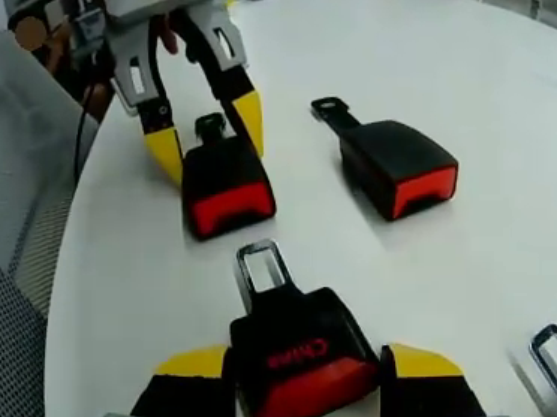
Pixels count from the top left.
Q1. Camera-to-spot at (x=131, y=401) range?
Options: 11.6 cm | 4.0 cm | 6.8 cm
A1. 11.6 cm

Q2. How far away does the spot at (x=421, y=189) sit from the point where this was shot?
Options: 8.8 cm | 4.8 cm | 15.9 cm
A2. 15.9 cm

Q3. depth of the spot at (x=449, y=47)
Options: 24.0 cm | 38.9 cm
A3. 38.9 cm

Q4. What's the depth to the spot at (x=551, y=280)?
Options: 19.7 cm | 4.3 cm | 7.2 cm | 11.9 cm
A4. 11.9 cm

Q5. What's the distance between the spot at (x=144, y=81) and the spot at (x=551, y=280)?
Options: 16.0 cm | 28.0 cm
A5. 28.0 cm

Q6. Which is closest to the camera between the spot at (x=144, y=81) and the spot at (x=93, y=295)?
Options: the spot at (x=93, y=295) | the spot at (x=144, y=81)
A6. the spot at (x=93, y=295)

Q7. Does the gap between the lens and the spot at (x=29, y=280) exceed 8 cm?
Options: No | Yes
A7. Yes

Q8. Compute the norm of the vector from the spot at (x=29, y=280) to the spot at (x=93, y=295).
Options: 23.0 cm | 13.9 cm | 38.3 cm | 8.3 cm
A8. 8.3 cm

